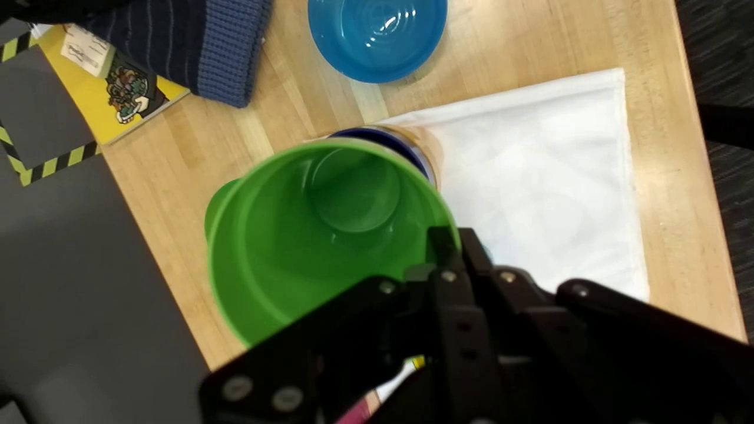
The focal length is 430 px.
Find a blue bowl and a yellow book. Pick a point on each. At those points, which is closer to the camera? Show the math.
Blue bowl: pixel (377, 41), depth ≈ 42.0 cm
Yellow book: pixel (76, 77), depth ≈ 48.8 cm
Depths: 42.0 < 48.8
Closer to the camera: blue bowl
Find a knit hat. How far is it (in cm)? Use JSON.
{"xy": [229, 53], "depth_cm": 41.6}
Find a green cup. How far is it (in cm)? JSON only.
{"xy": [329, 247], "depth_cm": 26.2}
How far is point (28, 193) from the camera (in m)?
1.828
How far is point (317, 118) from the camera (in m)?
0.457
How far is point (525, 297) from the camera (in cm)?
11.7
